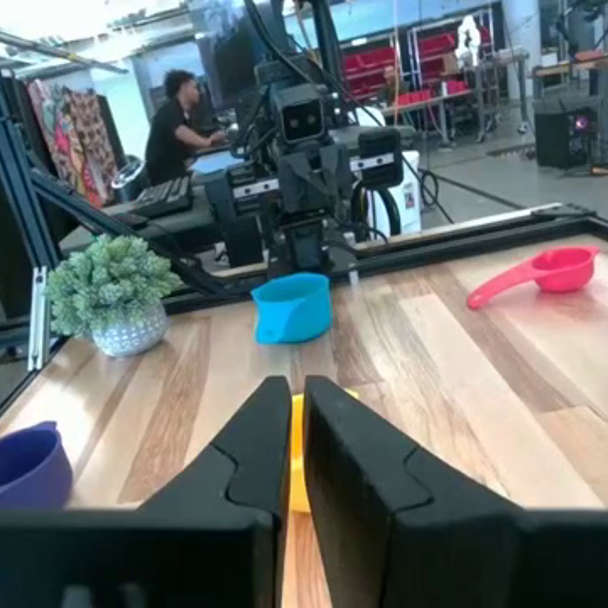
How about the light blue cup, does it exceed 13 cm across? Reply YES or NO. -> NO
